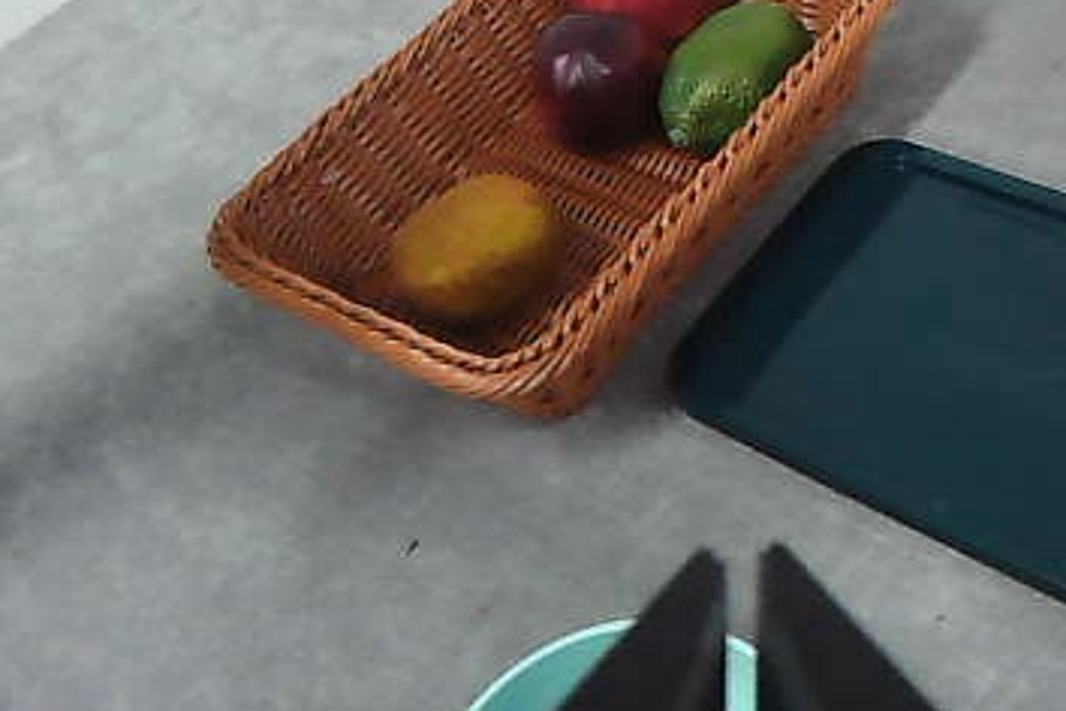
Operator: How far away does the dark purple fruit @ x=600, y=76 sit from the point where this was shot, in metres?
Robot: 0.582
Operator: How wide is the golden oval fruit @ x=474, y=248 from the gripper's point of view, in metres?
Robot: 0.071
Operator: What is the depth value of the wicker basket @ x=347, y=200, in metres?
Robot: 0.601
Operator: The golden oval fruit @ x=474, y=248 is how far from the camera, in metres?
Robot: 0.536
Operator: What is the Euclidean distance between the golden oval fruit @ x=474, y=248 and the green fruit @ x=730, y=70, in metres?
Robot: 0.131
